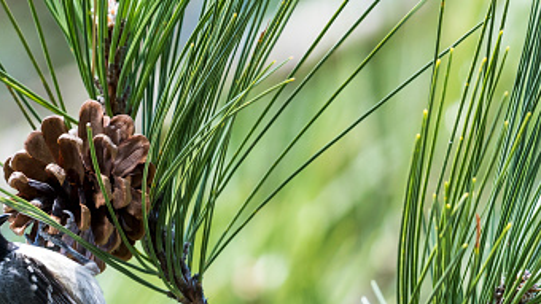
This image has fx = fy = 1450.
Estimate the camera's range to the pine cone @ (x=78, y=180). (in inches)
about 16.9 in
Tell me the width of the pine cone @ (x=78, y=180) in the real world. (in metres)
about 0.046 m
